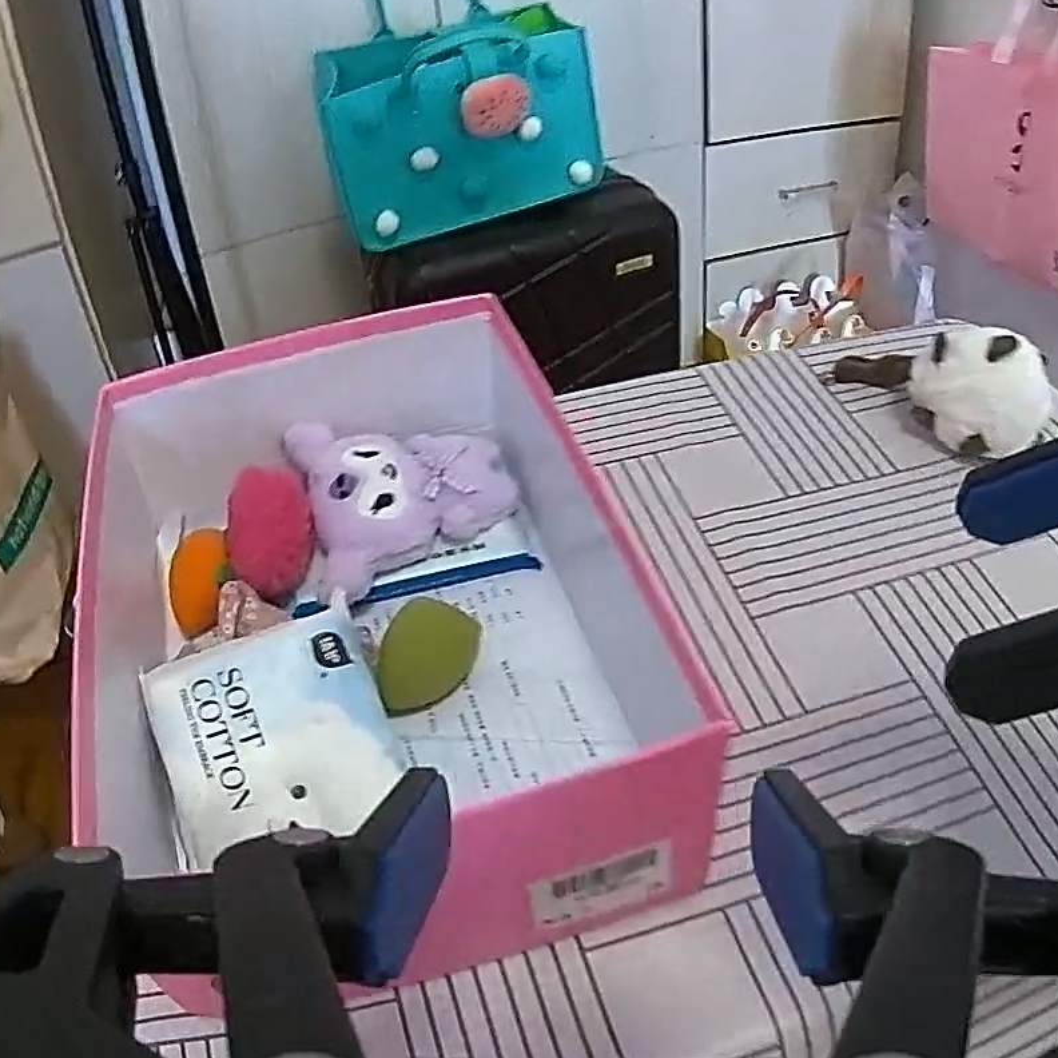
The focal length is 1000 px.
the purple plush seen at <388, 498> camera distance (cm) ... 46.8
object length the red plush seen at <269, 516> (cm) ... 6.3
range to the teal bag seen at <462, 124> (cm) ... 97.3
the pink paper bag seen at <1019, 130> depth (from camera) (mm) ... 1051
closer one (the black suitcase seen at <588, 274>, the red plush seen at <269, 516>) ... red plush
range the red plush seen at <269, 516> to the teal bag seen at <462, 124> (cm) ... 68.7
